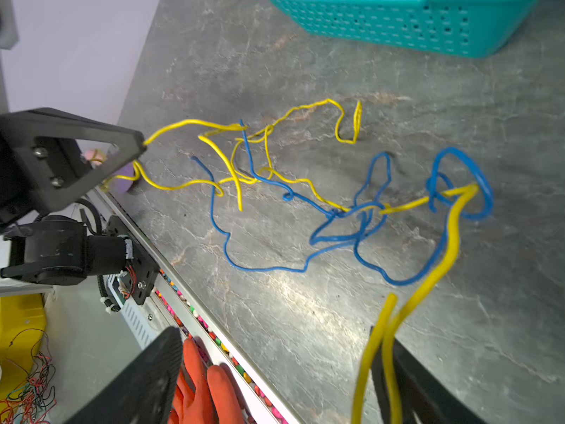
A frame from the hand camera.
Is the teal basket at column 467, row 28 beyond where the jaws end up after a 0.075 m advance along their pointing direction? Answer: yes
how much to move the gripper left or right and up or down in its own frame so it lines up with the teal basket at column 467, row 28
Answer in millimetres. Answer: 128 right / 113 up
